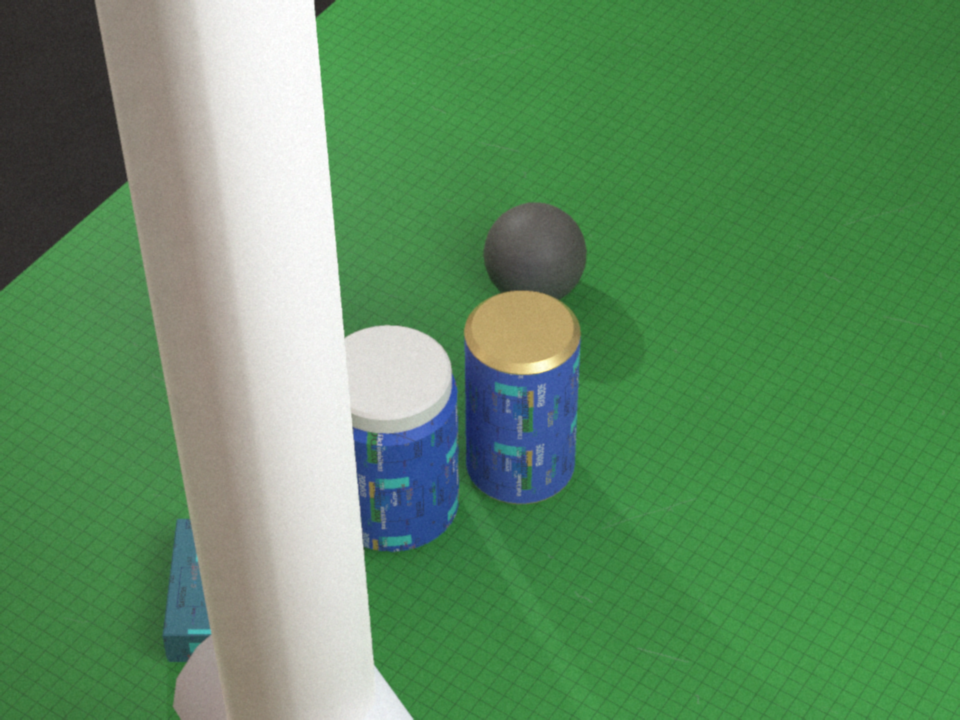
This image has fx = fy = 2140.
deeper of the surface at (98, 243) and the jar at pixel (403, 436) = surface at (98, 243)
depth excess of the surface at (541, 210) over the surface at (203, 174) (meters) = 0.7
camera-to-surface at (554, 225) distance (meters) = 1.4
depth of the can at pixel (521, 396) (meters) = 1.2
